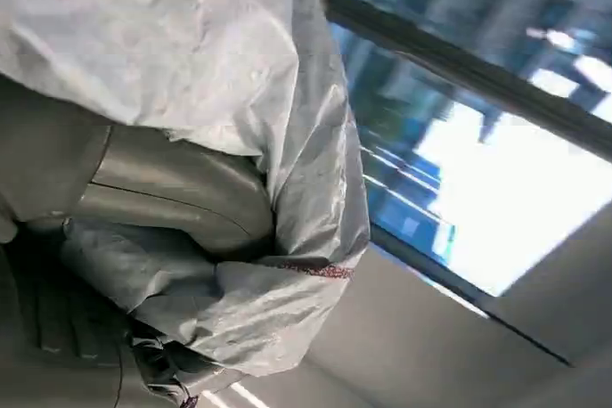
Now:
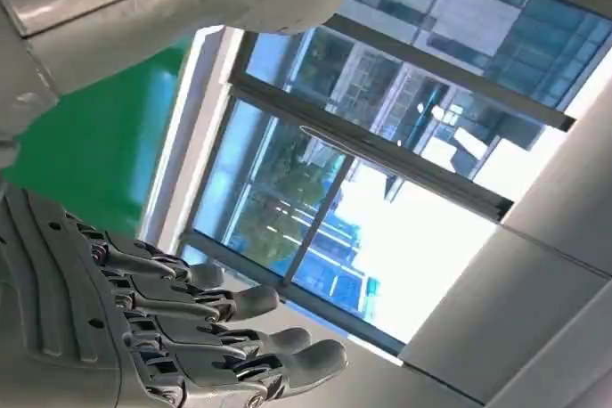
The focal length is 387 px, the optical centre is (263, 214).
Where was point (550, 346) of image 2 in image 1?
out of view
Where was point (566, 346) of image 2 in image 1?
out of view
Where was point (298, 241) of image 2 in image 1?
[378, 181]
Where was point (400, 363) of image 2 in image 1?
[484, 314]
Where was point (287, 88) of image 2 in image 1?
[381, 6]
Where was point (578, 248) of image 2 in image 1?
out of view
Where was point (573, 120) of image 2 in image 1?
out of view
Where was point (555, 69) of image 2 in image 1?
out of view
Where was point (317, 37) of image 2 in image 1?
out of view
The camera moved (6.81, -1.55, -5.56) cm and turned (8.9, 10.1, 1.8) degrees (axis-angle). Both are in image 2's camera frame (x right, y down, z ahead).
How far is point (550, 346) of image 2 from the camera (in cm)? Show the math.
Match in image 1: out of view, so can't triangulate
Depth by eye ≈ 243.8 cm
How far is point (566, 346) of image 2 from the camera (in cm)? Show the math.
Match in image 1: out of view, so can't triangulate
Depth by eye ≈ 240.6 cm
